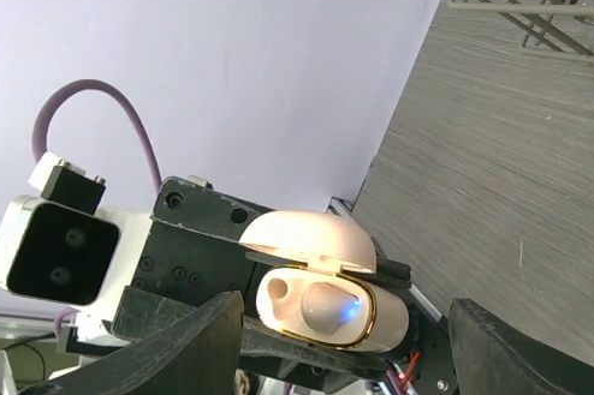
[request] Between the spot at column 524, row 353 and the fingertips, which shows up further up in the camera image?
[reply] The fingertips are further up in the camera image.
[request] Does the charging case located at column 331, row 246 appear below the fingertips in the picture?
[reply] No.
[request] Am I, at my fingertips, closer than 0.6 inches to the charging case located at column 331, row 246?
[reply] no
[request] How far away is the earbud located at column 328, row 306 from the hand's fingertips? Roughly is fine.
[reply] Something like 1 centimeter.
